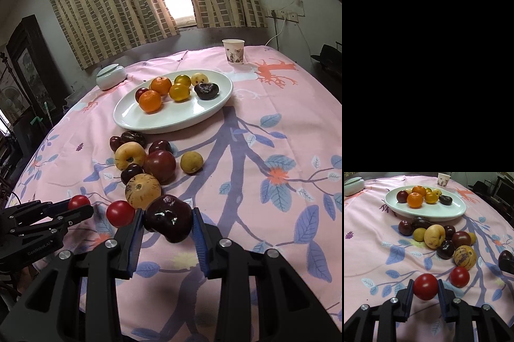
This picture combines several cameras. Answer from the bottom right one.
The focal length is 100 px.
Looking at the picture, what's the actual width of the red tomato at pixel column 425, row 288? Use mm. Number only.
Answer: 28
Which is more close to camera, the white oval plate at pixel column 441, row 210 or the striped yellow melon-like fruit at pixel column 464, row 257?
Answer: striped yellow melon-like fruit
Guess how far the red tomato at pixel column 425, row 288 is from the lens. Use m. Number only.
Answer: 0.102
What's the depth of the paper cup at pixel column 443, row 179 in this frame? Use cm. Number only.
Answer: 41.7
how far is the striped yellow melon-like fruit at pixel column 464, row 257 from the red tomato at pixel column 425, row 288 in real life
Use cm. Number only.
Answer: 8.4
